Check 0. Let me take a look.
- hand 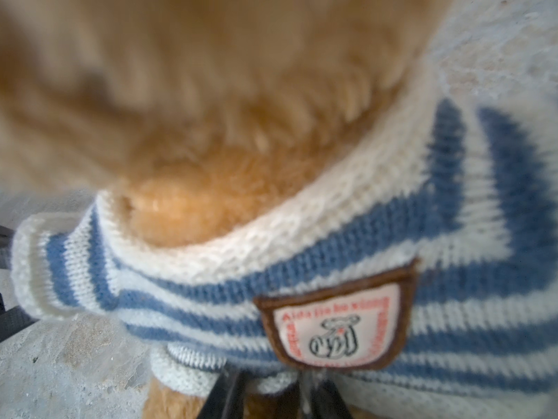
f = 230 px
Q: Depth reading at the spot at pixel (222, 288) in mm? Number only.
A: 56
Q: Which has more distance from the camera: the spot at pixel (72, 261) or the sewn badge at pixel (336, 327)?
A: spot at pixel (72, 261)
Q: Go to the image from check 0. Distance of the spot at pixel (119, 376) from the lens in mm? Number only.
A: 159
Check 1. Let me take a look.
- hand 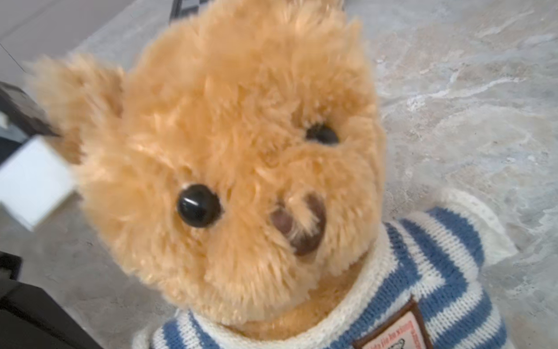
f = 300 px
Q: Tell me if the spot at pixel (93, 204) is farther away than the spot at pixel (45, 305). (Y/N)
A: N
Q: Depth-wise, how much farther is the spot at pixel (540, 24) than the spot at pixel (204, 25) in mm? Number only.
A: 262
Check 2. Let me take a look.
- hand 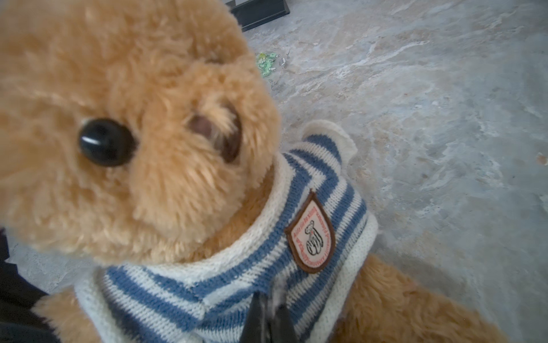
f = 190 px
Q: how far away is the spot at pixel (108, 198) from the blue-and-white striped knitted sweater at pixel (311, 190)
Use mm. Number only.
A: 101
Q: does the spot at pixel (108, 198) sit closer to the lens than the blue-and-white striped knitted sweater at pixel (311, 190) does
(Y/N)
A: Y
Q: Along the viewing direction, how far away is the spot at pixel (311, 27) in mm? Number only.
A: 334
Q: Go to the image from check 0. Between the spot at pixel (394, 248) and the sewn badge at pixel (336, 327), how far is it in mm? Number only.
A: 23
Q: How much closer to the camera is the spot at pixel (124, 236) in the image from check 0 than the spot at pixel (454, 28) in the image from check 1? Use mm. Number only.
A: 343
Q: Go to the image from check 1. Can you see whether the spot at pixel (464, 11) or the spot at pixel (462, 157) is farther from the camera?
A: spot at pixel (464, 11)
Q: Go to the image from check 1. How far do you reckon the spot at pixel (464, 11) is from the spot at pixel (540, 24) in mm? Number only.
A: 85
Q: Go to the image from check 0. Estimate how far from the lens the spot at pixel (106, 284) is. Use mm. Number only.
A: 83
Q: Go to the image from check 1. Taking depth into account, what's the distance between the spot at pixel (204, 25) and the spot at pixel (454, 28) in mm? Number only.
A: 392
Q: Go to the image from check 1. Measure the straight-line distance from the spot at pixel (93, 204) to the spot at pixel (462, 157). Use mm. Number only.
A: 296
